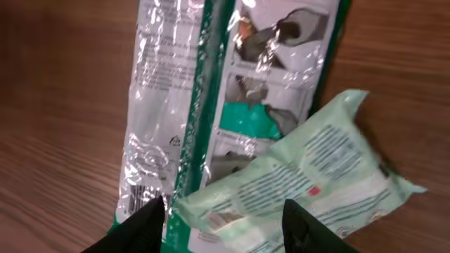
> Relative to my gripper, is the pale green packet seen at x=303, y=178 on the left or the right?
right
> Looking down the gripper's axis, how far ahead of the tips is the pale green packet seen at x=303, y=178 in inches? Digits only.
1.2
